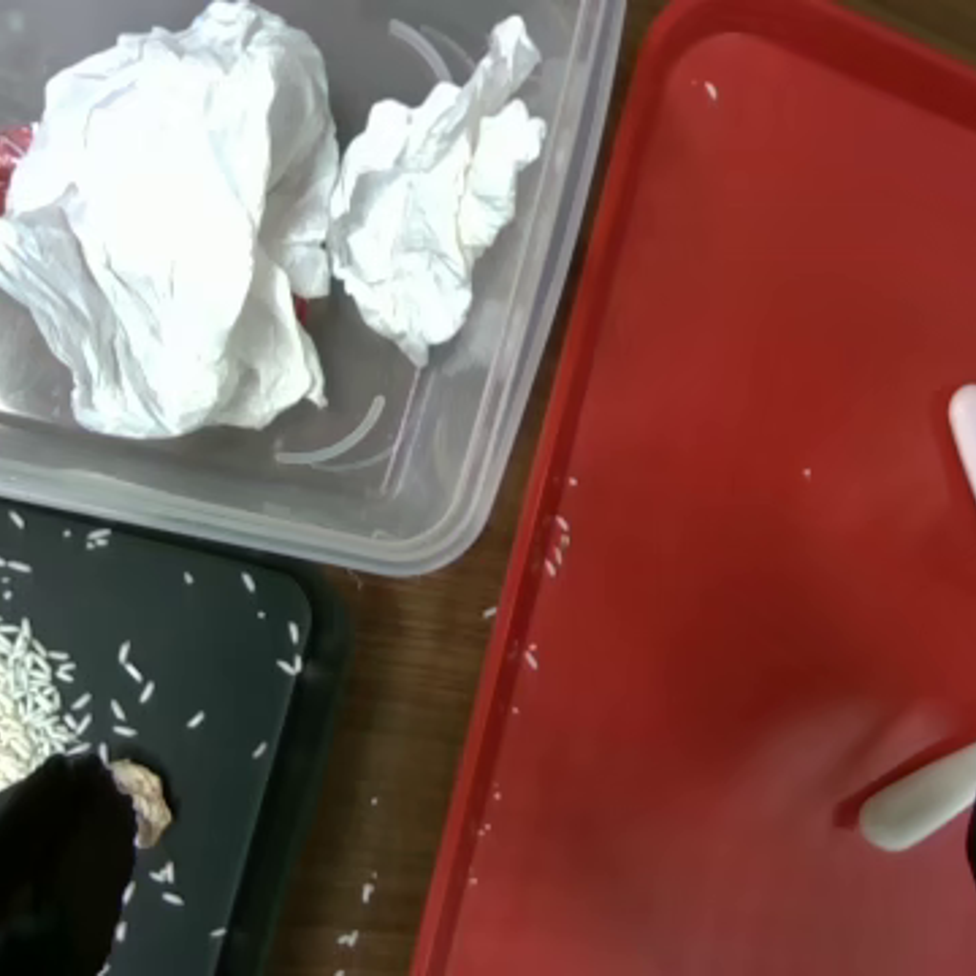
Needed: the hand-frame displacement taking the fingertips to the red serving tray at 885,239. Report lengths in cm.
right 12.7 cm, up 1.1 cm and forward 27.2 cm
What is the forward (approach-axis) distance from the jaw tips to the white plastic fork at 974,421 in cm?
roughly 24.6 cm
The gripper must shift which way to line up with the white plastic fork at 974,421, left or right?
right
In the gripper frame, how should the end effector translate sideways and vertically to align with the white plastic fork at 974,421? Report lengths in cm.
right 16.3 cm and down 5.3 cm
